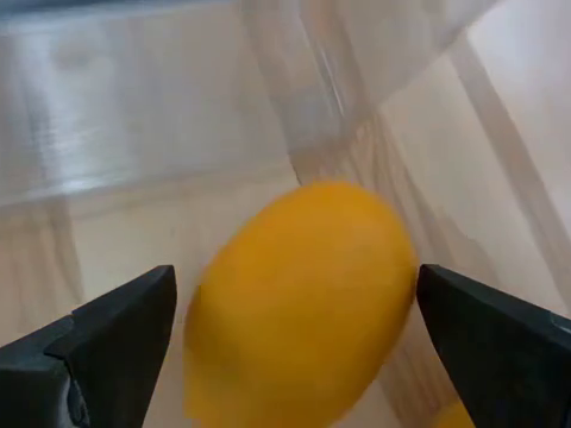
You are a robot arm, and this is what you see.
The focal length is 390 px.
What's the depth to the orange-yellow fruit near x=301, y=302?
Answer:
10.0 cm or so.
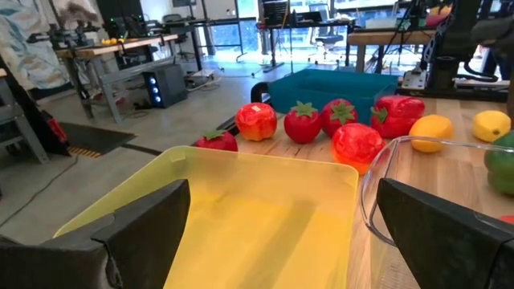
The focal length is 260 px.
What's the depth to the yellow bin near x=267, y=238?
Answer:
29.5 cm or so.
